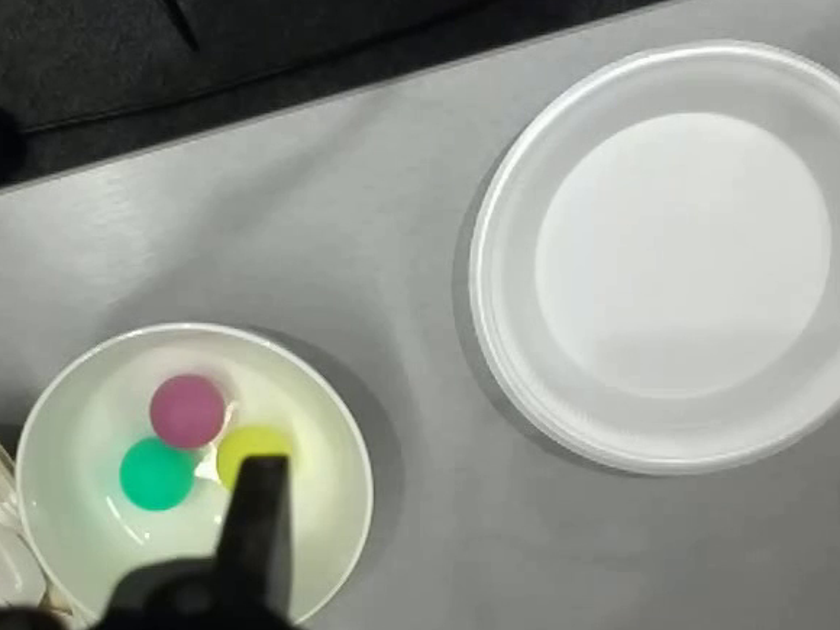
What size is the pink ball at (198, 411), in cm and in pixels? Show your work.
Physical span ≈ 4.0 cm
Endpoints: (149, 411), (228, 411)
Span in pixels = 228 - 149 = 79 px
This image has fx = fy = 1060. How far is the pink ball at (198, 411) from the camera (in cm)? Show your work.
Distance from the camera = focal length · physical span / span in pixels = 1060 · 4.0 / 79 = 53.7 cm
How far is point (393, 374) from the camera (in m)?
0.588
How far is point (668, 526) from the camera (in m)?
0.610
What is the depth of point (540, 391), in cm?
56.3
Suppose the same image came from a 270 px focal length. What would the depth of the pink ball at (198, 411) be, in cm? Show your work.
Distance from the camera = focal length · physical span / span in pixels = 270 · 4.0 / 79 = 13.7 cm
